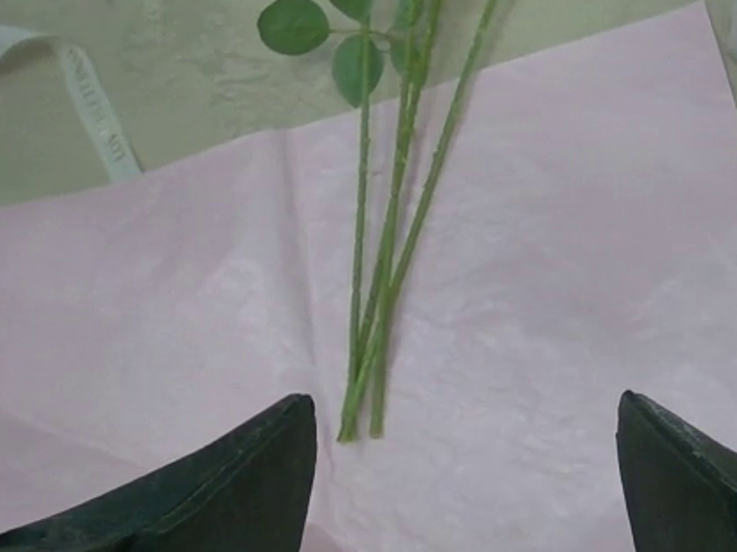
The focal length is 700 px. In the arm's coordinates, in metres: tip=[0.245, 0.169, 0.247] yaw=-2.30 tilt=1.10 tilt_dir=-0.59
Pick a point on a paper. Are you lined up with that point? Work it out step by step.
Paper: pixel (118, 322)
Going straight down, the gripper lands at: (586, 447)
Offset right in the image ≈ -0.316 m
Offset up in the image ≈ 0.085 m
Image right, in the arm's axes = (cos(yaw), sin(yaw)) = (cos(-2.30), sin(-2.30)) = (-0.666, -0.746)
Image up, in the arm's axes = (-sin(yaw), cos(yaw)) = (0.746, -0.666)
Move = offset right × image right + offset up × image up = -0.316 × (-0.666, -0.746) + 0.085 × (0.746, -0.666) = (0.274, 0.179) m
New position = tip + move = (0.245, 0.169) + (0.274, 0.179) = (0.519, 0.348) m
Distance to move = √(0.274² + 0.179²) = 0.327 m
Lined up (within 0.02 m)? 0.327 ≥ 0.02, so no
